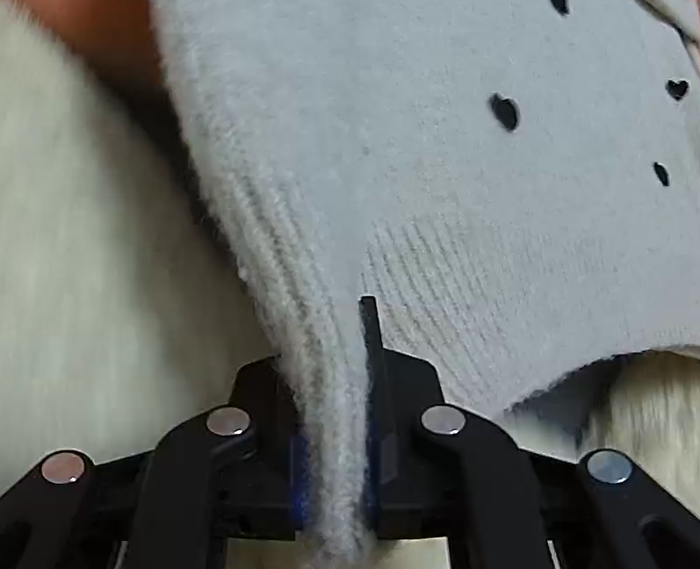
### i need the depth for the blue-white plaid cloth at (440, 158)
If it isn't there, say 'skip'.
skip

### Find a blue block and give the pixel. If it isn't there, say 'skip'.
skip

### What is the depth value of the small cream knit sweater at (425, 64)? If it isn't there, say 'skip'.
18.8 centimeters

